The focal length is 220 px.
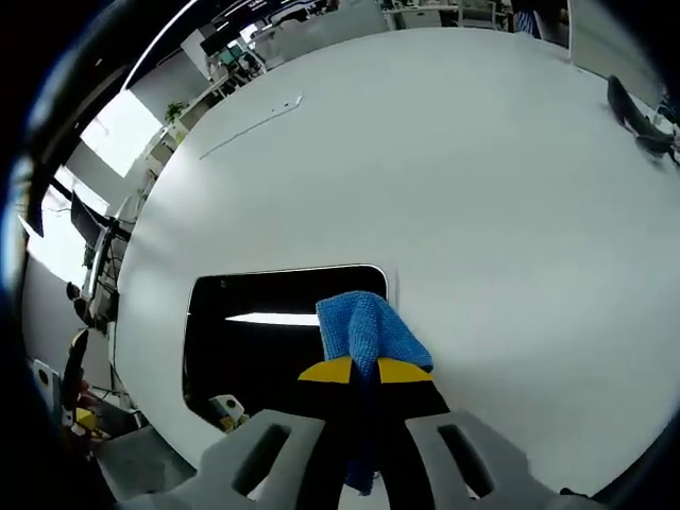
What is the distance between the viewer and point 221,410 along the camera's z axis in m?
0.14

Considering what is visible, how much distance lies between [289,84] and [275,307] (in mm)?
502

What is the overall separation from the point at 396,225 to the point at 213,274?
0.623 feet

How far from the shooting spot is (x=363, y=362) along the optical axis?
3.69 inches

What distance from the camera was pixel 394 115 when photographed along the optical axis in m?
0.22

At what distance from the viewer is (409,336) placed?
11.0 centimetres

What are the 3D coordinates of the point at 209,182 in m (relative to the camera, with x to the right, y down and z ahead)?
(-0.229, -0.125, 0.296)

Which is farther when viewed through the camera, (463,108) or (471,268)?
(463,108)

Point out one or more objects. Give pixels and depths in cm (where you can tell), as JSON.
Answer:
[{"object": "blue cleaning cloth", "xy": [367, 332], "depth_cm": 10.2}, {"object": "dark rectangular mirror", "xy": [266, 328]}]

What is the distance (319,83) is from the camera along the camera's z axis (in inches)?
13.05

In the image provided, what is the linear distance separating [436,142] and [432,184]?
56 millimetres

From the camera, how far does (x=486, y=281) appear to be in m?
0.13

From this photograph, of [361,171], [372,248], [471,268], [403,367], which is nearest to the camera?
[403,367]

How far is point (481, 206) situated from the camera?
0.15 m

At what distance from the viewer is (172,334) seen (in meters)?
0.20

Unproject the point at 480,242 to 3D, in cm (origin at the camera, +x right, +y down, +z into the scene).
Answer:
(9.1, -1.1, 13.7)

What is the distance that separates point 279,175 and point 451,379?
0.820 feet

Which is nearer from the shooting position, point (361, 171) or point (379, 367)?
point (379, 367)
